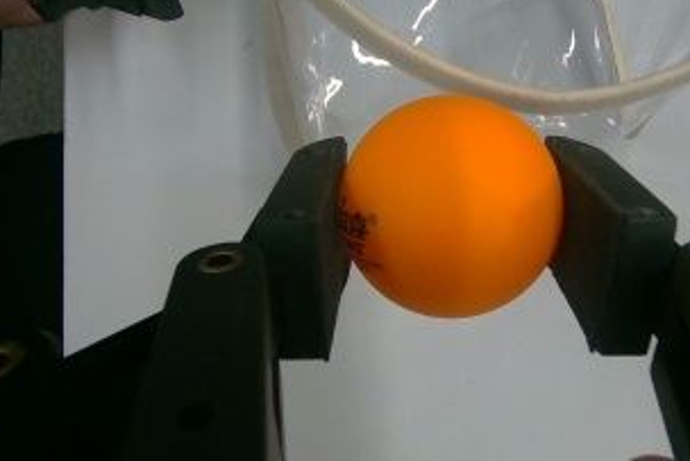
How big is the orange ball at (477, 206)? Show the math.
Physical size ~ 4.2 cm
Edge pixels: (341, 206), (564, 206)
Size in the image = 564 - 341 = 223 px
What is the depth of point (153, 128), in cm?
34.2
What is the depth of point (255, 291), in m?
0.067
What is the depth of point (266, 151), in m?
0.338
